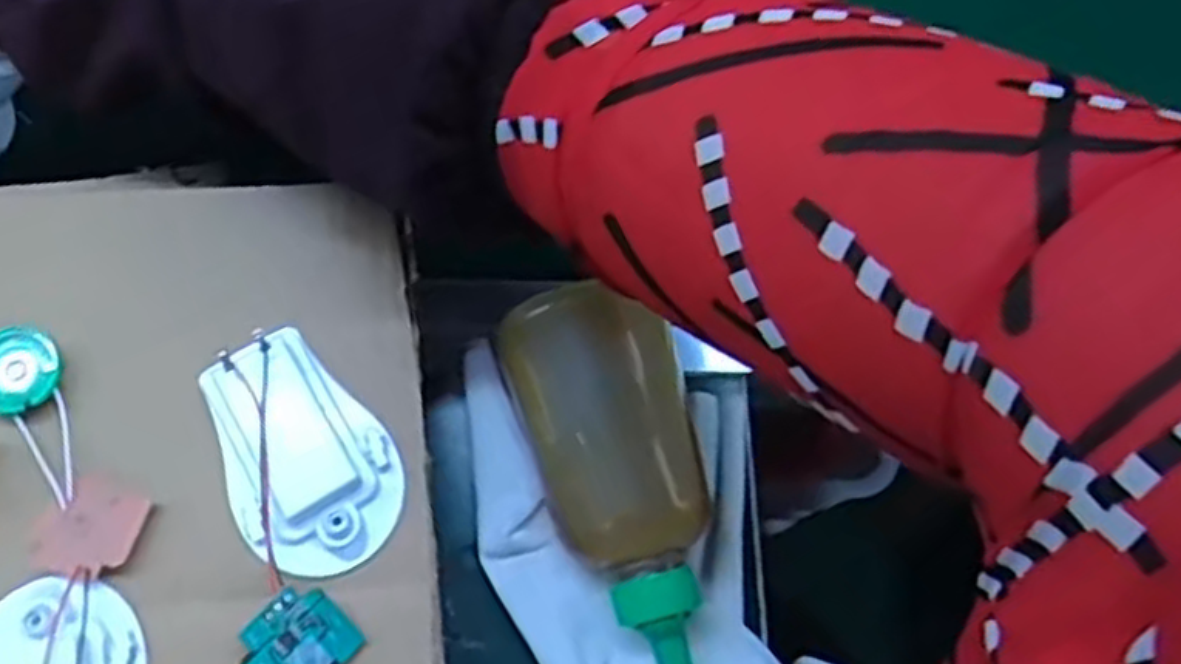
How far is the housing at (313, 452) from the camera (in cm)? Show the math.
Opposite edges: (247, 344), (358, 568)
Actual size ≈ 8.0 cm
Apparent size = √((358 − 247)² + (568 − 344)²) = 250 px
Focal length ≈ 990 px
Distance from the camera = focal length × actual size ÷ apparent size = 990 × 8.0 ÷ 250 = 31.7 cm
